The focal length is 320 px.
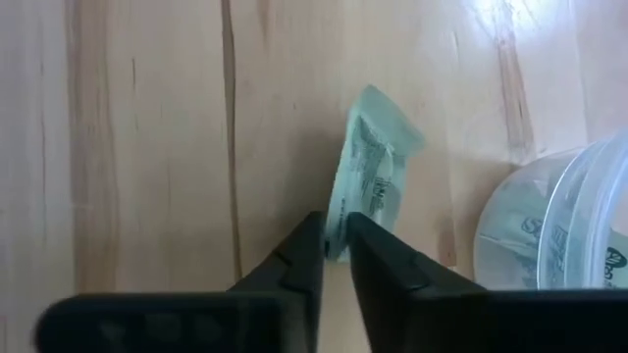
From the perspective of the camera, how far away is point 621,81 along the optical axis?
0.169 metres

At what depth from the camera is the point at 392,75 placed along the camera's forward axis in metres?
0.123

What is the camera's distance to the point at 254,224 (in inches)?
4.06

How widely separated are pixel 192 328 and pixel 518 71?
16.7cm

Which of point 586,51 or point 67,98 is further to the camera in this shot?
point 586,51

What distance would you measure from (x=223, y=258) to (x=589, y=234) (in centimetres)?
10.1

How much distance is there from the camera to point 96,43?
0.092 meters

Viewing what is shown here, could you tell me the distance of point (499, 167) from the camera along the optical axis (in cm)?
13.8

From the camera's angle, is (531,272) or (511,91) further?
(511,91)

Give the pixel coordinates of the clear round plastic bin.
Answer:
(554, 218)

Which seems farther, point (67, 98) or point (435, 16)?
point (435, 16)

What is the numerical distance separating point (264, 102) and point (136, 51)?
0.133 feet

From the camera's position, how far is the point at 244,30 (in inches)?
4.17

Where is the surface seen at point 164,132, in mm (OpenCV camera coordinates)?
(-45, -13, 96)

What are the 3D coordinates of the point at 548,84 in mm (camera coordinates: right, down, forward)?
(113, -43, 151)

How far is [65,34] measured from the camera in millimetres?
89

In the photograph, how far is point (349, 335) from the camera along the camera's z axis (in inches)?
4.36
